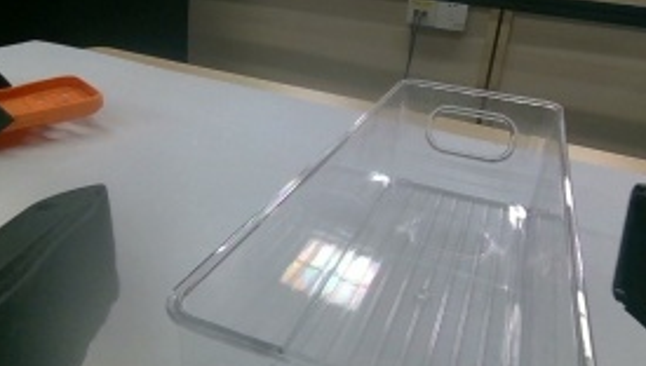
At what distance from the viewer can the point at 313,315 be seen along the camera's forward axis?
0.232 metres

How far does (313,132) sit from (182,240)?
18.7 cm

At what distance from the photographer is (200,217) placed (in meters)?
0.303

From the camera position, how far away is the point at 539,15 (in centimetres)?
134.8

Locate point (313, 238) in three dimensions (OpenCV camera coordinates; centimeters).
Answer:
(-0.4, 2.4, 22.2)

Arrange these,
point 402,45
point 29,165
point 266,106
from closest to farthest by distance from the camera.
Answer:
point 29,165
point 266,106
point 402,45

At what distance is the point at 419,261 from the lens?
27.6 centimetres

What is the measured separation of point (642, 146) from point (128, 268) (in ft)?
4.903

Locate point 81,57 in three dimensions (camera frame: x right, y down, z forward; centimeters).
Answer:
(-28.9, -15.0, 59.9)

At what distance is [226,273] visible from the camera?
0.149 m

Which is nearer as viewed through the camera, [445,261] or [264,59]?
[445,261]

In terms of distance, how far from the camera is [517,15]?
4.488 feet

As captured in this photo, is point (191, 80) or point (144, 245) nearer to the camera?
point (144, 245)

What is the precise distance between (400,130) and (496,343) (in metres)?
0.163

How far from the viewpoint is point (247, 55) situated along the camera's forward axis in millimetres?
1723

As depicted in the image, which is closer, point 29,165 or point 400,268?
point 400,268

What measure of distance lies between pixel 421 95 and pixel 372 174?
7.0cm

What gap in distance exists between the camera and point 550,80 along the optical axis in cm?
140.8

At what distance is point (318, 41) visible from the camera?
1.606 meters

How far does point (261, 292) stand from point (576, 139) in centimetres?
147.4

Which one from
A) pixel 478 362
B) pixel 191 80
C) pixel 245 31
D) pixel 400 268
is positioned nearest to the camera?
pixel 478 362

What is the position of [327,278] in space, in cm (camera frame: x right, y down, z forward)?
(0.2, 4.7, 25.5)

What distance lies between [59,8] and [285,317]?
155.0 centimetres
